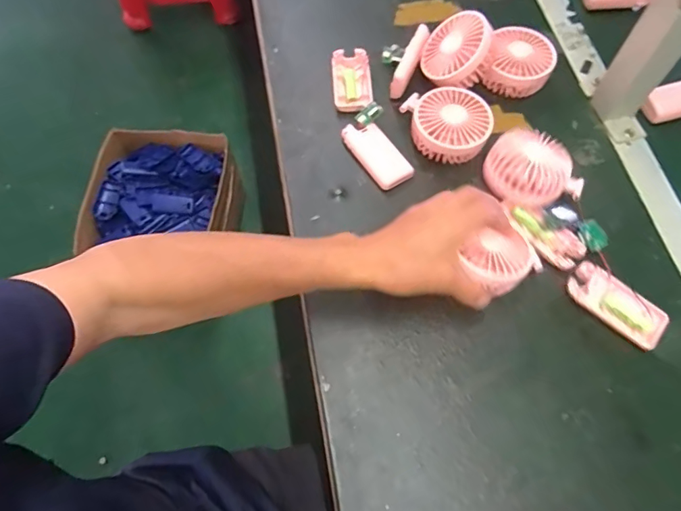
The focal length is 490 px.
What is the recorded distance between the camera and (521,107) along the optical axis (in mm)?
613

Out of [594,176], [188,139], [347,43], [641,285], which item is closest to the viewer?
[641,285]

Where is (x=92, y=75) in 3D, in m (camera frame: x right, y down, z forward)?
(-0.837, -0.607, 1.637)

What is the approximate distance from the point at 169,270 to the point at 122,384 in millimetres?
896

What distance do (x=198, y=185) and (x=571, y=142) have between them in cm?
84.1

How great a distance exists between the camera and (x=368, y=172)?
553mm

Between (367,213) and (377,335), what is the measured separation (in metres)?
0.141

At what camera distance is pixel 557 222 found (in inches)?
19.76

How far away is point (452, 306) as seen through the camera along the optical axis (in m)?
0.490

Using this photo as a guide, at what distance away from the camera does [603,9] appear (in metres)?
0.700

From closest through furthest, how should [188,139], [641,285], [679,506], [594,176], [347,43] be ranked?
[679,506] → [641,285] → [594,176] → [347,43] → [188,139]

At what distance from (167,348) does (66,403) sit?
0.815 ft

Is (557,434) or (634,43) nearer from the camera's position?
(557,434)

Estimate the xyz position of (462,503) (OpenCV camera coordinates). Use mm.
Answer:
(104, 213, 416)

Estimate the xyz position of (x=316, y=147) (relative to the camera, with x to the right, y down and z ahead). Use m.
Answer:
(-0.028, -0.128, 0.577)

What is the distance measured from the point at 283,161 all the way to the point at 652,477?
48.3 centimetres

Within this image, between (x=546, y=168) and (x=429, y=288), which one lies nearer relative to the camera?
(x=429, y=288)

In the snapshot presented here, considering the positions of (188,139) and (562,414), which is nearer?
(562,414)

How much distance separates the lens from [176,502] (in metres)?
0.473

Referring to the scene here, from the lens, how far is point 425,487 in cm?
42.1

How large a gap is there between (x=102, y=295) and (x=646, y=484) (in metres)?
0.492

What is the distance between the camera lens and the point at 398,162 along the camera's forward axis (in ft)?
1.782

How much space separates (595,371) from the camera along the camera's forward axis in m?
0.468
